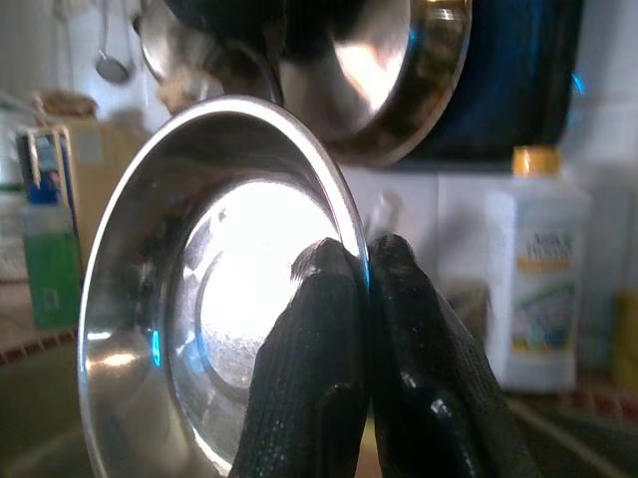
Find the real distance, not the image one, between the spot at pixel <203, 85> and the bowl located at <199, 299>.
~0.296 metres
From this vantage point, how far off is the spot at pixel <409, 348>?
~0.062 metres
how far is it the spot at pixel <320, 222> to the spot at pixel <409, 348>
~0.085 metres
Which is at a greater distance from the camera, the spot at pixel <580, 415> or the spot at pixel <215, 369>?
the spot at pixel <580, 415>
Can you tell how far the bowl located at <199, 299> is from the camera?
~0.185 metres
